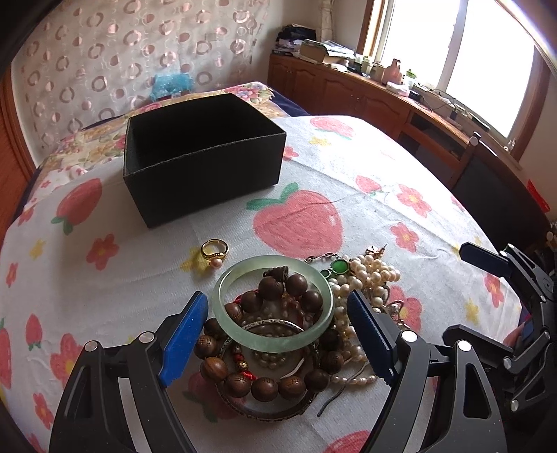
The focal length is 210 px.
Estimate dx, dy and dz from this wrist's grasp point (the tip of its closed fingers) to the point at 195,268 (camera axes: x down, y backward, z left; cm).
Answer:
(-1.3, -1.2, 5.8)

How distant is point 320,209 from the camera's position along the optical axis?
19.1 centimetres

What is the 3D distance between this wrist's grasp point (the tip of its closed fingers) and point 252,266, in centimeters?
2.5

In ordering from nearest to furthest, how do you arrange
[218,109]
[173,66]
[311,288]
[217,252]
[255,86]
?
[311,288], [217,252], [218,109], [255,86], [173,66]

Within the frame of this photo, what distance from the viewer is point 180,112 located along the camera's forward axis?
194 millimetres

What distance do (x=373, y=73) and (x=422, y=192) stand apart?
1.64 metres

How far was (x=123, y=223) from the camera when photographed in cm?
15.5

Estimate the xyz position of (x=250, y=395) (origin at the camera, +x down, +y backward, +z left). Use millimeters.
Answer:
(91, -98, 16)

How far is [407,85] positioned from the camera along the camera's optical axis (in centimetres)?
99.2

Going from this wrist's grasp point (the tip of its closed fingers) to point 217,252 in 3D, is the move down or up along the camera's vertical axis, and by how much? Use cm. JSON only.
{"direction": "up", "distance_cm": 2.3}

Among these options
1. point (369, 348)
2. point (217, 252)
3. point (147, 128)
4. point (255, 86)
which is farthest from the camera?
point (255, 86)

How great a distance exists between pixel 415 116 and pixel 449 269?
1.18 meters

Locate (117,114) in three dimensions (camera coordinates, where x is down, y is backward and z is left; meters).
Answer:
(-1.064, -1.231, 1.395)

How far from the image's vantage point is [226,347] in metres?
0.11

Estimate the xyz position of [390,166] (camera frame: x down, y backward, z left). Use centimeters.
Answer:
(-10.1, -26.5, -16.0)

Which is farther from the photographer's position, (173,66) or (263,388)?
(173,66)

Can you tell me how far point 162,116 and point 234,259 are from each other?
182 millimetres

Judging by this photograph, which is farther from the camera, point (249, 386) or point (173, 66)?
point (173, 66)

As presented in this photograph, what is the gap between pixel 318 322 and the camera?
0.356 feet

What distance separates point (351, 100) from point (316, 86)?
1.183 ft

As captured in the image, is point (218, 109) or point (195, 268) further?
point (218, 109)

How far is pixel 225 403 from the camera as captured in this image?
0.09 m

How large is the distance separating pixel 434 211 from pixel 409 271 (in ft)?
0.40

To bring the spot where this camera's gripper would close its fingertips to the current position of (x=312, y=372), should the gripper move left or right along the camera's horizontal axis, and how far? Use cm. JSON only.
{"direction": "right", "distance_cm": 1.8}

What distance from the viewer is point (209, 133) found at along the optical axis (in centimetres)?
23.0

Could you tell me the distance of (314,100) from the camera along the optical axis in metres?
1.45

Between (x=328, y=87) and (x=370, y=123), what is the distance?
1.498 ft
